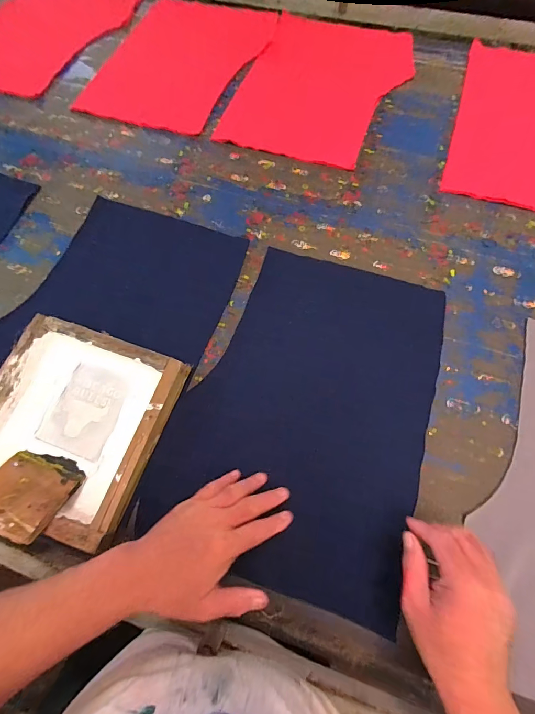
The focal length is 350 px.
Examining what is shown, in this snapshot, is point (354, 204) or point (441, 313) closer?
point (441, 313)

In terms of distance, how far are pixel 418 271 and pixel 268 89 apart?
52.6 centimetres

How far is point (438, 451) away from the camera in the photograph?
0.481m

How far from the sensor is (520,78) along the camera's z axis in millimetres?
735

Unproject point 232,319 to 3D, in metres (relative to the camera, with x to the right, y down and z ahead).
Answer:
(-0.057, -0.061, 0.565)

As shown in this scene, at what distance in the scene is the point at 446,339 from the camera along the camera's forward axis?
21.14 inches

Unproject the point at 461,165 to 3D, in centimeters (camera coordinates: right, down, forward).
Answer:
(37.2, -36.8, 66.0)

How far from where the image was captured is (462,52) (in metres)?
0.776

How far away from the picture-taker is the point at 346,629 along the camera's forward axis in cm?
43.8

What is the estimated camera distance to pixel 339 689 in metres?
0.380

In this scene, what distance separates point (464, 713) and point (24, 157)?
1.044 metres

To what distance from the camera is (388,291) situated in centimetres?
57.5

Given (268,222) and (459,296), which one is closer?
(459,296)

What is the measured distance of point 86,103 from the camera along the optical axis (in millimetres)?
747

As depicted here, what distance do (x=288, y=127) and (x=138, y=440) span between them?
66.9 cm

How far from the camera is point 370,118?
71.0 cm

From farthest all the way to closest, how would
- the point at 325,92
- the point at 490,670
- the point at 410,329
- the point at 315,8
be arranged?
the point at 315,8 → the point at 325,92 → the point at 410,329 → the point at 490,670

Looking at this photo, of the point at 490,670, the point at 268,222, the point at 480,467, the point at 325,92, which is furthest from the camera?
the point at 325,92

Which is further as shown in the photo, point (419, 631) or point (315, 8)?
point (315, 8)

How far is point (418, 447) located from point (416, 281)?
27.0 cm

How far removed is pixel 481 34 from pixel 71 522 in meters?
1.244

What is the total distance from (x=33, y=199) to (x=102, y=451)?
1.687 feet

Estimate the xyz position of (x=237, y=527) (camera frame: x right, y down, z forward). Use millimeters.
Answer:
(-33, 189, 391)
